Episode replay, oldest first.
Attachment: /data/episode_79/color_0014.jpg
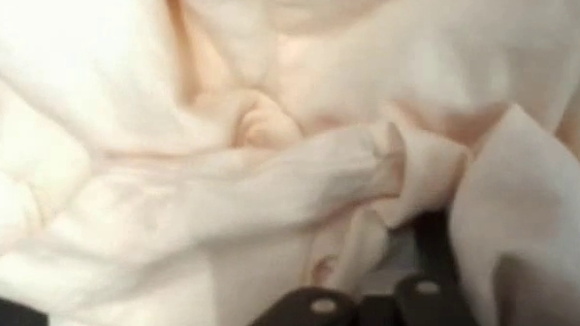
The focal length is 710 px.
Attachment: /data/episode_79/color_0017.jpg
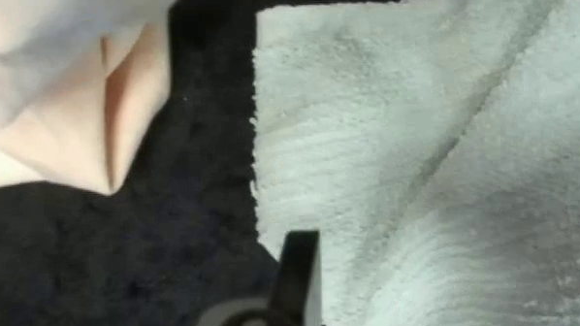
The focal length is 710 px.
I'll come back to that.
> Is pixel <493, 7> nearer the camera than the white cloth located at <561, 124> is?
No
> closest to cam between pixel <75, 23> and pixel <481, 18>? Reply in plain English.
Closer: pixel <75, 23>
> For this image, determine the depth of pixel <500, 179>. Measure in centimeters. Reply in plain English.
I'd estimate 19.9 centimeters.
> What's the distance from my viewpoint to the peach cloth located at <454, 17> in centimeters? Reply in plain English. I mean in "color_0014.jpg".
Approximately 13.9 centimeters.
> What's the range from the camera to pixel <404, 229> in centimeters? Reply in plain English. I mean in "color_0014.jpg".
14.4 centimeters or so.
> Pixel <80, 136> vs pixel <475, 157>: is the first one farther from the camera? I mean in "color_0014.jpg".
Yes
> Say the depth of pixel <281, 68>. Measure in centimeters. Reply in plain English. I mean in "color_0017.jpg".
Maybe 23.8 centimeters.
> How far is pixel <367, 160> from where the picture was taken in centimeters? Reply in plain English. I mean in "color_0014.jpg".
Close to 13.9 centimeters.
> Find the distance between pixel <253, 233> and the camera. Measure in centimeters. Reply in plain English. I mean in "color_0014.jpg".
It's roughly 14.6 centimeters from the lens.
